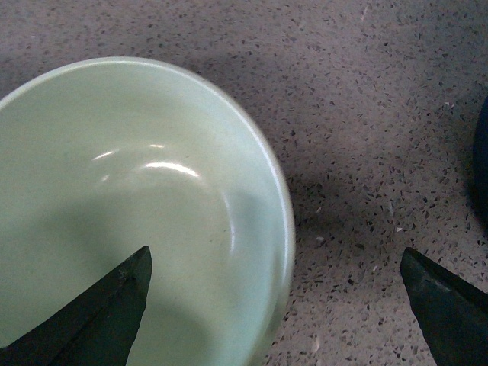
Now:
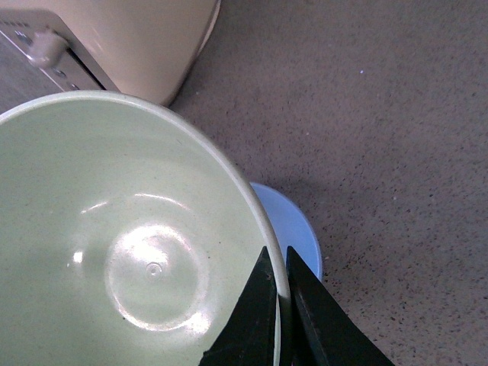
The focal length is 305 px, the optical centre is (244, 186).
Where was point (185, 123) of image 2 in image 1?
moved
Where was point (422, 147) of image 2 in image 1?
out of view
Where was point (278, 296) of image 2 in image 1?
on the gripper
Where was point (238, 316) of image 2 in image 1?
on the gripper
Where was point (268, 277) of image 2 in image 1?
on the gripper
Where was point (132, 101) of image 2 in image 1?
moved
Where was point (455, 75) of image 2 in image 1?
out of view
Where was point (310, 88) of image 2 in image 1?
out of view
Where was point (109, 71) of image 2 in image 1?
out of view
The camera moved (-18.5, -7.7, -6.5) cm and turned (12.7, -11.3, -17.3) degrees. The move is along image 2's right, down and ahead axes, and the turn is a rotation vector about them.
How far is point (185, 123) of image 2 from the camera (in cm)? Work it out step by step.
Match in image 1: it moved, so can't triangulate
Depth by eye ~ 8.0 cm
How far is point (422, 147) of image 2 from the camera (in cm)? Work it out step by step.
Match in image 1: out of view, so can't triangulate
Depth by eye ~ 27.7 cm
